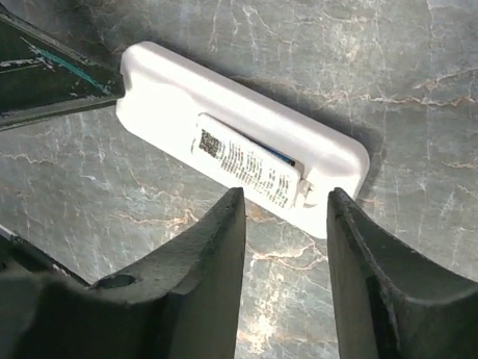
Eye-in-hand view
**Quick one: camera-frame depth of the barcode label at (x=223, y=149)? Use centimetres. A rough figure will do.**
20cm

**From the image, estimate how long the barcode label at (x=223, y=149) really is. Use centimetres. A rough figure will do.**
5cm

